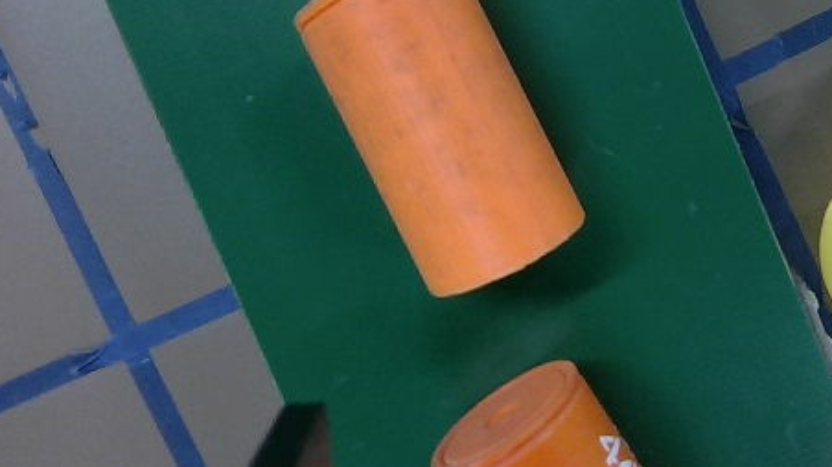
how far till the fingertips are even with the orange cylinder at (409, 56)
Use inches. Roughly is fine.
2
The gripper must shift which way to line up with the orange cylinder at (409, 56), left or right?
left
